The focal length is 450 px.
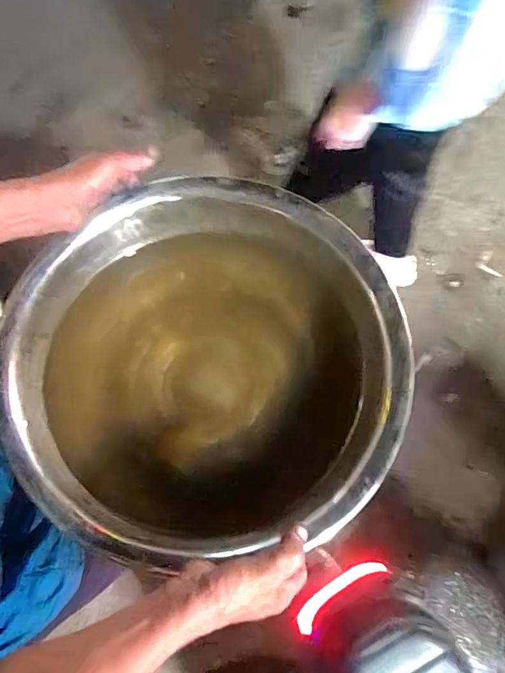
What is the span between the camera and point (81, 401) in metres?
0.606

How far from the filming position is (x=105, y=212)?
54.0 cm

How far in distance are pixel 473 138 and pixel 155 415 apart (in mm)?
1791

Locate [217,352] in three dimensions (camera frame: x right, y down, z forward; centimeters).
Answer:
(-5.0, 2.5, 64.0)

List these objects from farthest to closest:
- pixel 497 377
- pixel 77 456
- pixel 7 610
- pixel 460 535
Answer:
pixel 497 377 → pixel 460 535 → pixel 77 456 → pixel 7 610

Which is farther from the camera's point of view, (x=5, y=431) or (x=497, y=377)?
(x=497, y=377)

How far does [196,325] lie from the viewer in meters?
0.639

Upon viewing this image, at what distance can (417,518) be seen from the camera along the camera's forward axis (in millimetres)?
1237

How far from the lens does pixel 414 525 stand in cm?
122.4

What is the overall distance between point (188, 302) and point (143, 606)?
39.5cm

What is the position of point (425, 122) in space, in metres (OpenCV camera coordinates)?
(0.310, -0.379, 0.882)

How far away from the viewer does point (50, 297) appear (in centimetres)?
52.5

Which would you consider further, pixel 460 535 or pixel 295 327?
pixel 460 535

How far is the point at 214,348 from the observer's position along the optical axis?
2.100 feet

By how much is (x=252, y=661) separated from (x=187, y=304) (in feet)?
3.237

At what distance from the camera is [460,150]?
1808mm

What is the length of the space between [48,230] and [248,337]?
0.284 m

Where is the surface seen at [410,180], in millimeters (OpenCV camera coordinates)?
(422, -411, 1297)

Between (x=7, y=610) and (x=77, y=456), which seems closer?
(x=7, y=610)

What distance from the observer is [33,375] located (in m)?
0.498

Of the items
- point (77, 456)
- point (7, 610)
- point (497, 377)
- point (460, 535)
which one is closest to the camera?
point (7, 610)

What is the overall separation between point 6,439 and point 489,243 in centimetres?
165.3

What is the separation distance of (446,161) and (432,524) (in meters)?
1.306
